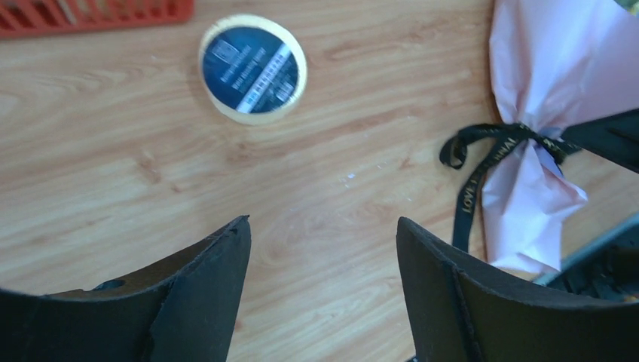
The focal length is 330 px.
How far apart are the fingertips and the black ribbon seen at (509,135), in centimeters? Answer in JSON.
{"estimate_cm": 35.1}

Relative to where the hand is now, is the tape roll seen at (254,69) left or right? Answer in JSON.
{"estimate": "left"}

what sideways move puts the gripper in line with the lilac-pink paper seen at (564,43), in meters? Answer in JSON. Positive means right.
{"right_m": 0.297}

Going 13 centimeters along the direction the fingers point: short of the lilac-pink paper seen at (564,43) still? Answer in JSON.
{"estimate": true}

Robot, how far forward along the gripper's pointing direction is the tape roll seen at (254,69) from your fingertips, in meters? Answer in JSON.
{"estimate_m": 0.208}

